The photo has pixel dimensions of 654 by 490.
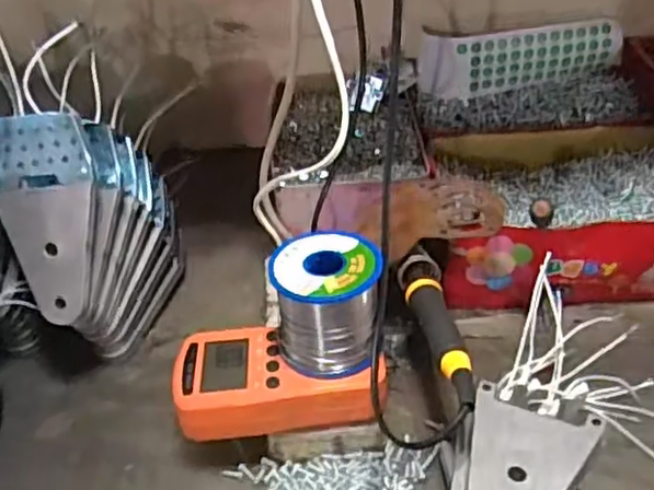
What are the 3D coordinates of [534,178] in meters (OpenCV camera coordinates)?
(0.186, -0.060, 0.644)

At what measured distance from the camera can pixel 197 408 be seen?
0.430 metres

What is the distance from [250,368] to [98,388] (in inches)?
5.55

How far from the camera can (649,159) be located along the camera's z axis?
62.2cm

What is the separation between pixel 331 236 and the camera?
1.463 ft

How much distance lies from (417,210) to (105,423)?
0.265 meters

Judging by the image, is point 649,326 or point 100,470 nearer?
point 100,470

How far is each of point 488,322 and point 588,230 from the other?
10.2cm

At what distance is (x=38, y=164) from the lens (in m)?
0.470

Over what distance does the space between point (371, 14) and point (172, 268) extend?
307 mm

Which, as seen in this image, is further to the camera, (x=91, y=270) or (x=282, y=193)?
(x=282, y=193)

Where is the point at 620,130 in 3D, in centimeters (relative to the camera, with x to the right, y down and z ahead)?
(25.6, -10.0, 62.4)

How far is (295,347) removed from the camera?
0.447 m

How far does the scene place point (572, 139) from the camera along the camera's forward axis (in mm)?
630

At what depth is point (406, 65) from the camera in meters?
0.714

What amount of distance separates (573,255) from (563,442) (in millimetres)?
203

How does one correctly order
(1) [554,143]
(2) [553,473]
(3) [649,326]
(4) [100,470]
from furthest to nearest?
(1) [554,143] > (3) [649,326] > (4) [100,470] > (2) [553,473]

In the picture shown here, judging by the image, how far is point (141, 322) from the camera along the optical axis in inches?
22.30

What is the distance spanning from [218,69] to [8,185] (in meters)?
0.317

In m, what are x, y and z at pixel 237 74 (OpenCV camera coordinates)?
(-0.092, -0.175, 0.746)

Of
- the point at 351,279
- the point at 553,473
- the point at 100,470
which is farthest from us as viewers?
the point at 100,470

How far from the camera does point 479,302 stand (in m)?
0.564
